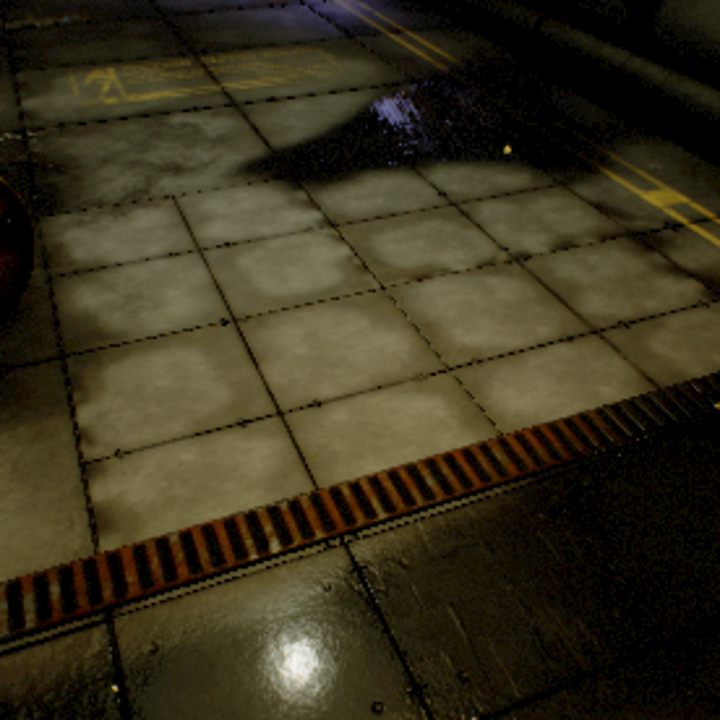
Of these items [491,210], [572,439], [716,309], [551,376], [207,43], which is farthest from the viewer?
[207,43]

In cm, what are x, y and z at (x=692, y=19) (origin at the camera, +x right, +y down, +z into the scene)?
(251, -255, 610)

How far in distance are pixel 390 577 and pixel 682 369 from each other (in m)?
1.69

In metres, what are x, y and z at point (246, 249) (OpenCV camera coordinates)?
(-0.59, -0.59, 4.53)

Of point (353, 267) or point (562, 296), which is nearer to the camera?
point (562, 296)

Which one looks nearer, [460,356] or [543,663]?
[543,663]

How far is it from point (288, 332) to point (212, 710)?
1880 millimetres

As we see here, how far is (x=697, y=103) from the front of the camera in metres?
5.63

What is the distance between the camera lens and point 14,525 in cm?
292

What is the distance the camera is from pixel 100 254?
14.8 ft

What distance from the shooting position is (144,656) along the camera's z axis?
247cm

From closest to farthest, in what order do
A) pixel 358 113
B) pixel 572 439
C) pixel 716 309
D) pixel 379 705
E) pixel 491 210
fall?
pixel 379 705 → pixel 572 439 → pixel 716 309 → pixel 491 210 → pixel 358 113

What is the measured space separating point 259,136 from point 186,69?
1.79 metres

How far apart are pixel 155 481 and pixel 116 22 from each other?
6895 mm

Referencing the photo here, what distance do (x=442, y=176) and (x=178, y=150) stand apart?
1.80 m

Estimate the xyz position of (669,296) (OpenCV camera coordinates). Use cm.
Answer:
(154, -31, 401)

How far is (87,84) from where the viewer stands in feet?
22.7

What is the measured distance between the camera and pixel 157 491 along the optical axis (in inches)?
119

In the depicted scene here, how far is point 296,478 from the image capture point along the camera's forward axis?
3.05 meters

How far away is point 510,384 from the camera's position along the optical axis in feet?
11.4

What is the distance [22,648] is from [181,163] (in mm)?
3682

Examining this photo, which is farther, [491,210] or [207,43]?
[207,43]

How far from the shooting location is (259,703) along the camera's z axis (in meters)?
2.33
